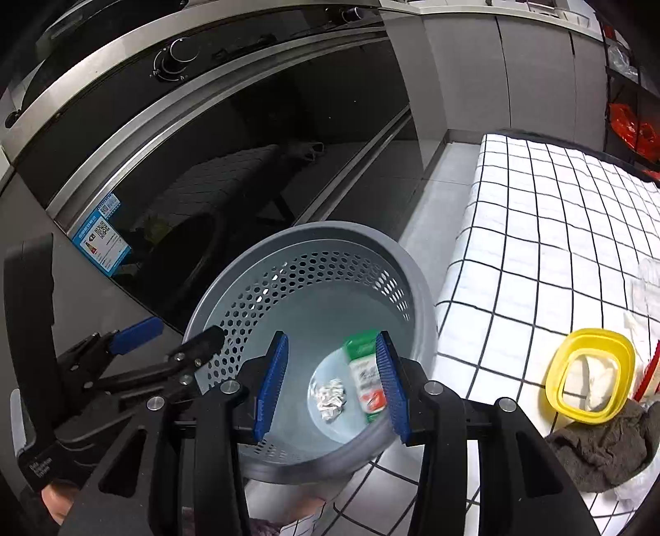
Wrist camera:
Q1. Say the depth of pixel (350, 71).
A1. That's 417 mm.

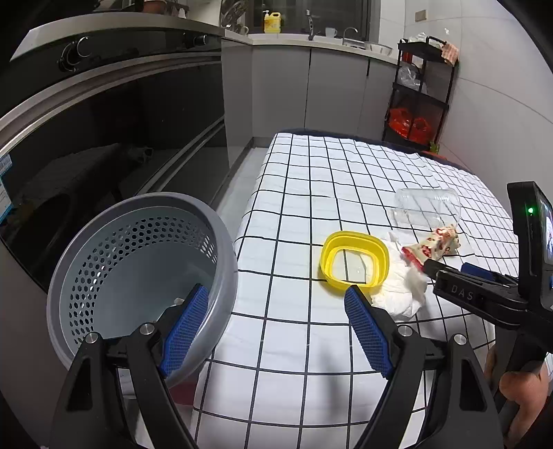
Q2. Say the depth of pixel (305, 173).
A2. That's 355 mm.

